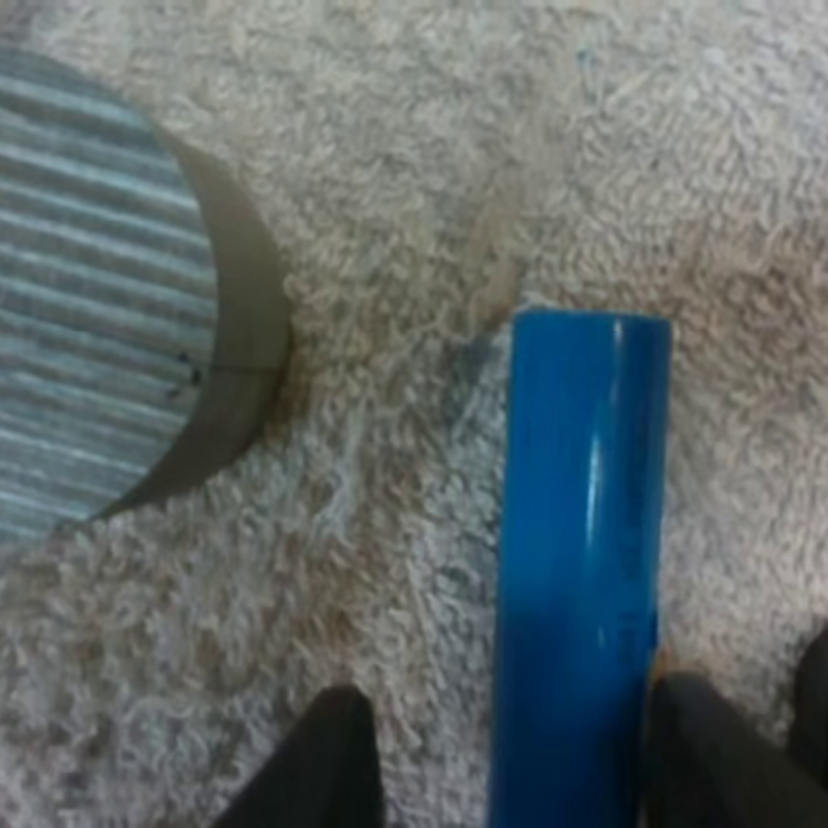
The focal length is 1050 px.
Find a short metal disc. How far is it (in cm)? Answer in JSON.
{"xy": [45, 294], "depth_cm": 10.2}
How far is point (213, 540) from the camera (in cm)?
13.1
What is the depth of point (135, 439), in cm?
10.2
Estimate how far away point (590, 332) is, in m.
0.113
